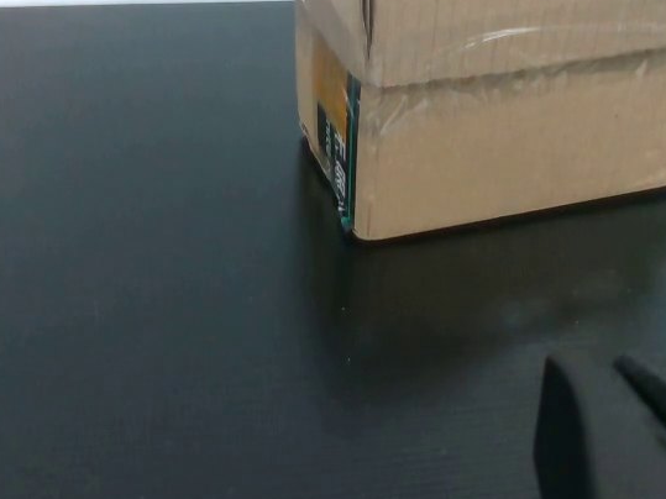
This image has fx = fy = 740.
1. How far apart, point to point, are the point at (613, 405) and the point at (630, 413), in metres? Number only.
0.002
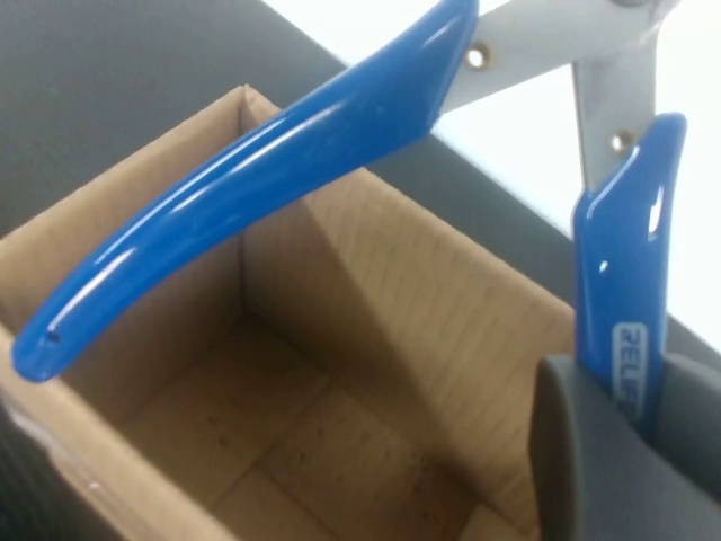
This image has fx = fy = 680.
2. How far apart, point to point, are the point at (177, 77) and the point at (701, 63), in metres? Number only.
0.311
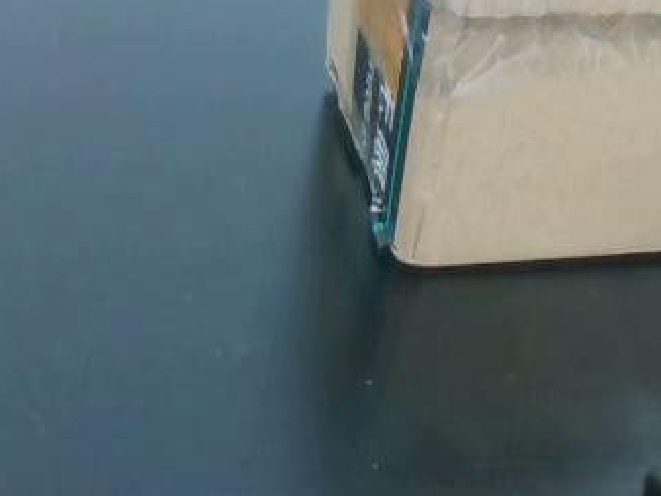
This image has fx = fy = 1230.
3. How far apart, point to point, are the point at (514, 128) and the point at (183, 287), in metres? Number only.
0.099
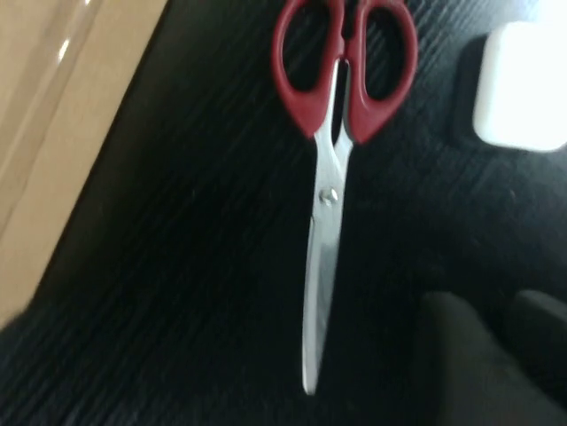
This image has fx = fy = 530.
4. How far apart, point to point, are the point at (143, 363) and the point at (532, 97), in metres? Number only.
0.205
